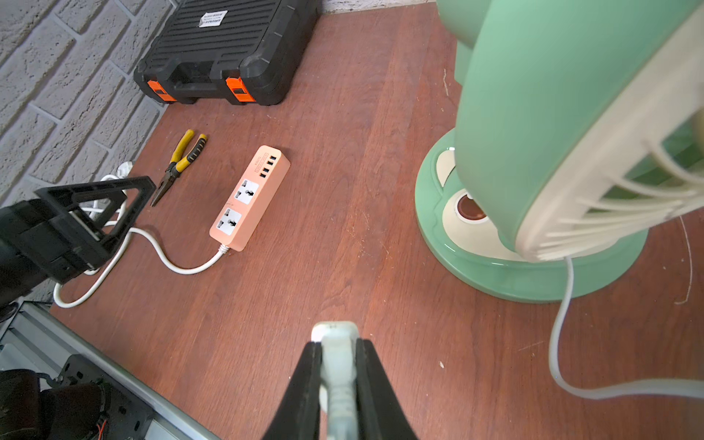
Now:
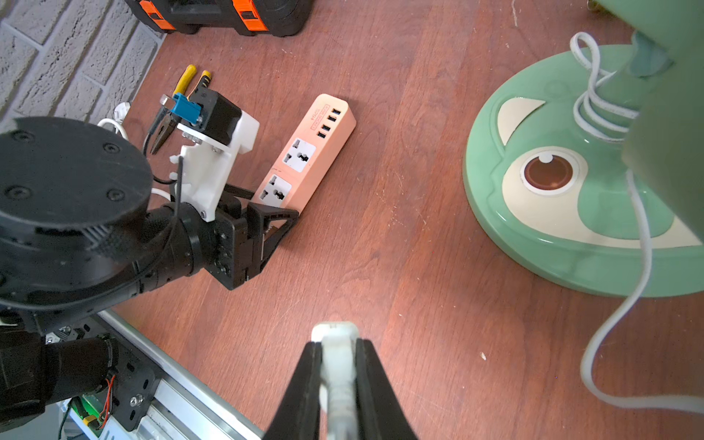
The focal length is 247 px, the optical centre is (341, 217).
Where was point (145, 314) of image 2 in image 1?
[138, 356]
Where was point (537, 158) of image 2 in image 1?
[466, 196]
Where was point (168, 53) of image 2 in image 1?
[169, 119]
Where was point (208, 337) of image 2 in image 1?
[199, 373]
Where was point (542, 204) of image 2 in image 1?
[473, 232]
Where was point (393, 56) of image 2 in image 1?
[358, 119]
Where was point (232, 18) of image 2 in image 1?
[225, 93]
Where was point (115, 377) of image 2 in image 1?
[107, 421]
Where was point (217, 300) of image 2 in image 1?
[208, 336]
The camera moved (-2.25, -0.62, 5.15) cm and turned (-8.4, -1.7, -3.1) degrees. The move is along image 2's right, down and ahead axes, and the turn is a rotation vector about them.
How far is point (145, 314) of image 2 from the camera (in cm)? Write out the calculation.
Match in image 1: (138, 356)
Lens distortion: small, but non-square pixels can throw off triangulation
Depth by eye: about 34.9 cm
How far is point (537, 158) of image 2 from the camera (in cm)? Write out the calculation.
Match in image 1: (466, 196)
Lens distortion: small
Without the rotation = (466, 196) rotated by (8.4, 1.7, 3.1) degrees = (480, 166)
Shift in x = 480 - 537 = -57 px
Pixels from centre = 480 - 341 = 139 px
Depth = (focal length * move right - pixels from centre * move ahead) / shift = (247 * (-2.25) - 139 * 5.15) / (-57) = (-555.75 - 715.85) / (-57) = -1271.6 / (-57) = 22.3 cm
